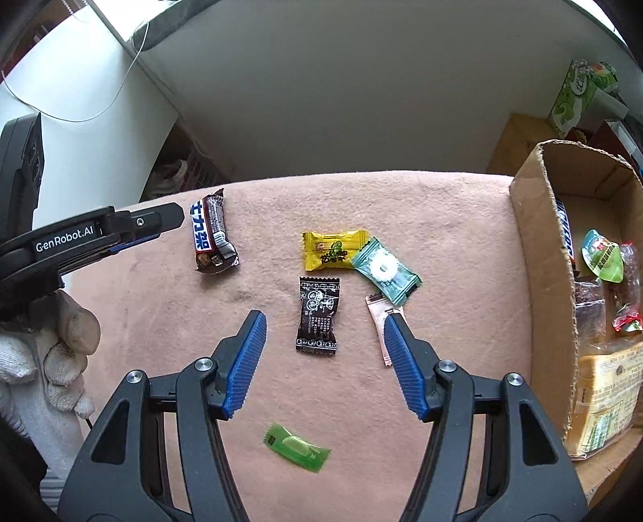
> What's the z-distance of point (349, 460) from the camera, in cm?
12.9 cm
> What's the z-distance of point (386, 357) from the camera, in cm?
14.7 cm
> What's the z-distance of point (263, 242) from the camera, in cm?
19.6 cm
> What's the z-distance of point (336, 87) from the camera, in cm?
51.0 cm
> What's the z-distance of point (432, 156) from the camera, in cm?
72.0 cm
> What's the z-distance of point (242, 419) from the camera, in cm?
15.4 cm
